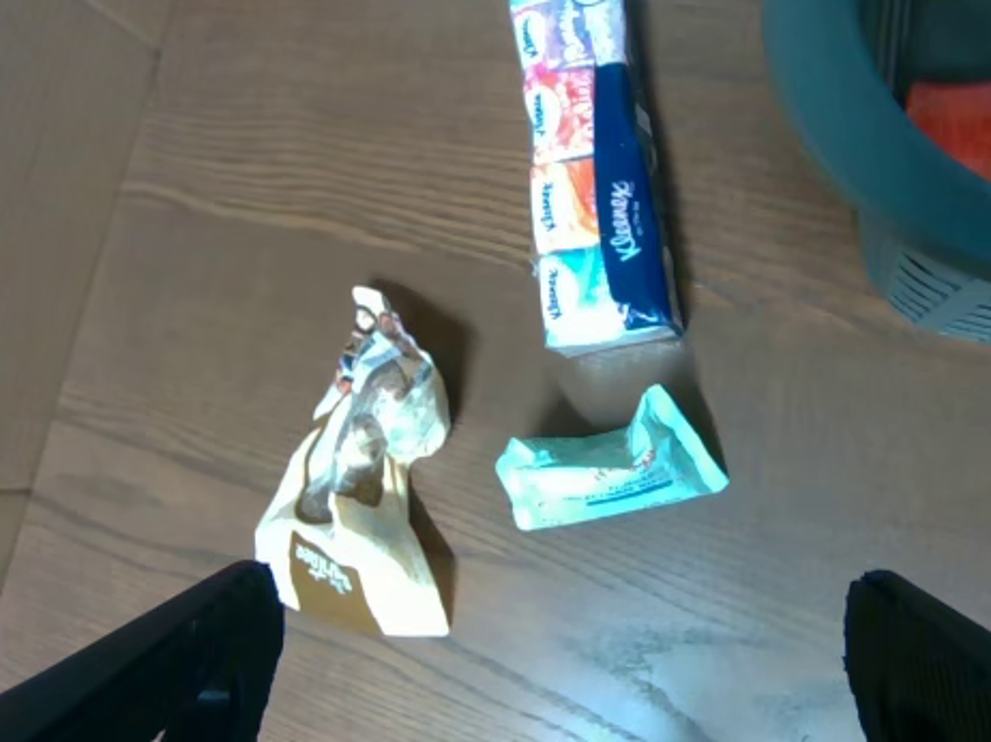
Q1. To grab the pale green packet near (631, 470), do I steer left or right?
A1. right

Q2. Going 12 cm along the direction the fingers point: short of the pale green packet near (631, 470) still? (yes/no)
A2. yes

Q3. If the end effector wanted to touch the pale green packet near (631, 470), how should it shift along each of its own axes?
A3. right 3.7 cm, down 14.6 cm, forward 23.6 cm

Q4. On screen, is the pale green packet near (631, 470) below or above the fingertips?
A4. above

